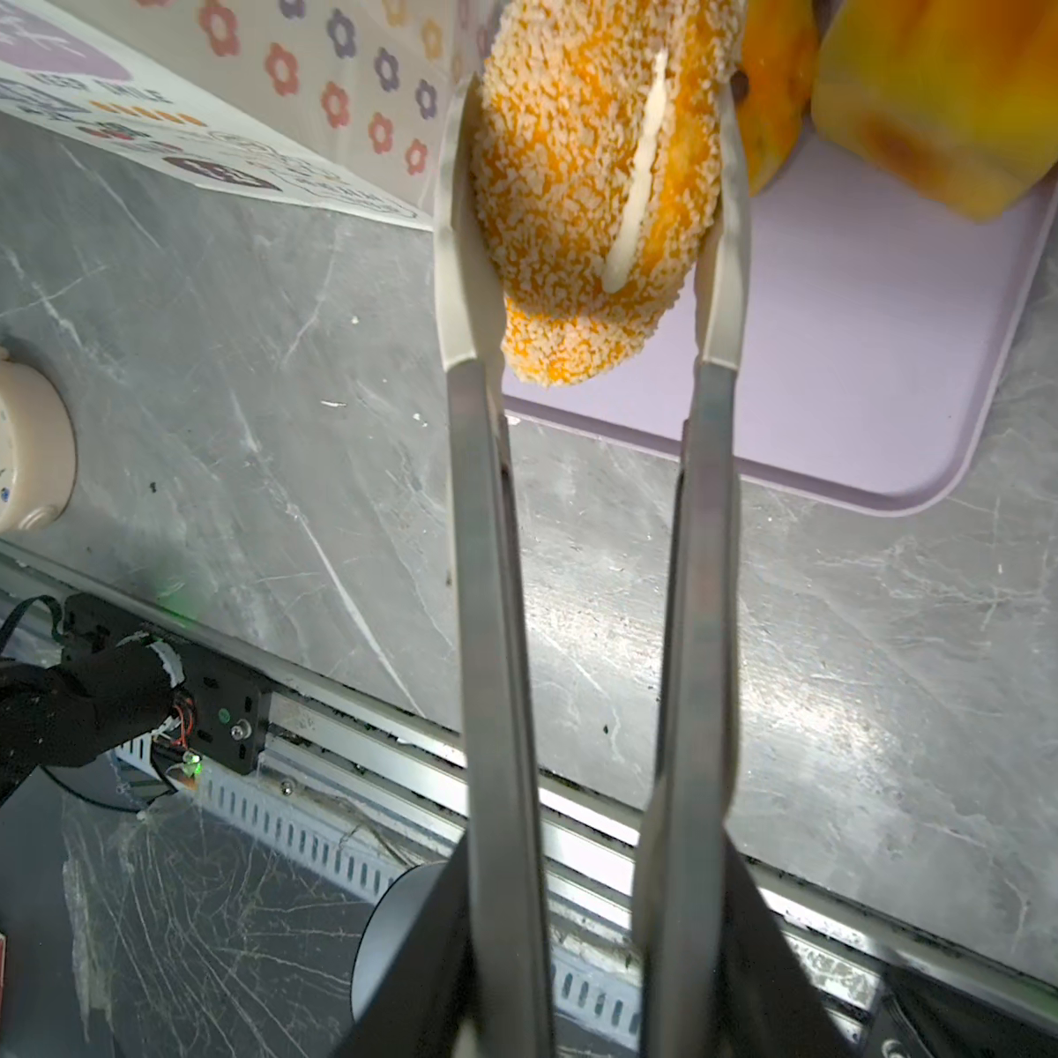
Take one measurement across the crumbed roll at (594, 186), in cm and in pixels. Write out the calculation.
Actual size ≈ 5.3 cm
Endpoints: (471, 170), (719, 203)
Size in the image = √((719 - 471)² + (203 - 170)²) = 250 px
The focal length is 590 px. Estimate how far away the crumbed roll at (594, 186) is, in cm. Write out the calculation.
Depth = focal length × actual size / size in the image = 590 × 5.3 / 250 = 12.5 cm
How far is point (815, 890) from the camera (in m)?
0.324
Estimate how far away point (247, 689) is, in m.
0.419
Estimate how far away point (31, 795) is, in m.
0.515
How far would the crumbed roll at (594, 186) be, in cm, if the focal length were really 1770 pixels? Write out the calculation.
Depth = focal length × actual size / size in the image = 1770 × 5.3 / 250 = 37.5 cm
